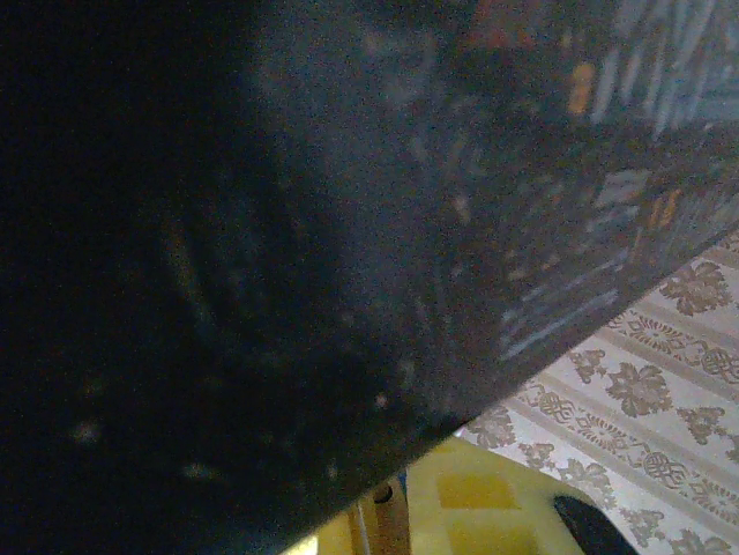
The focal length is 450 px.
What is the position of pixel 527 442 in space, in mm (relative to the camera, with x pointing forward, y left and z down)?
(605, -208, 222)

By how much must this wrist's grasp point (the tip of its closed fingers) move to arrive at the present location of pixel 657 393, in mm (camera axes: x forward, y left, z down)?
(448, -343, 106)

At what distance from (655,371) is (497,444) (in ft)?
0.73

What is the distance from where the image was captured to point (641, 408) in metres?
0.55

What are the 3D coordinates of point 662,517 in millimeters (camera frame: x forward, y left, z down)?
(524, -340, 281)

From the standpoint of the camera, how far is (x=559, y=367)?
1.964 feet

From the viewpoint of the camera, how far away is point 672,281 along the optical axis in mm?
549

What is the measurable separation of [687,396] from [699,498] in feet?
0.38

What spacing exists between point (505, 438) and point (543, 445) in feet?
0.16

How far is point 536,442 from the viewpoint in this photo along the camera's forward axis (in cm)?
59.9

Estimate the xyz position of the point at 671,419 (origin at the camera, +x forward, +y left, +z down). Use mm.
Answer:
(532, -356, 168)

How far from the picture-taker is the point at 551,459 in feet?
1.93

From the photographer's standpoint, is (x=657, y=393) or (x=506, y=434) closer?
(x=657, y=393)

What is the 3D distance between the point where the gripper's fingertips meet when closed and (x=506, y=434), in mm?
584

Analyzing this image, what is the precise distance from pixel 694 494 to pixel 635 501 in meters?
0.06

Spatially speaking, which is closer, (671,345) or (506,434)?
(671,345)

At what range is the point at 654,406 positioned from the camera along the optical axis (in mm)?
541

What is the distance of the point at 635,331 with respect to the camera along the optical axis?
0.56 metres

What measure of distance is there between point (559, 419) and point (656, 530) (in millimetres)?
156

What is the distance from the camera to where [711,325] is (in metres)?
0.53

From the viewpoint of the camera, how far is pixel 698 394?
52.3cm
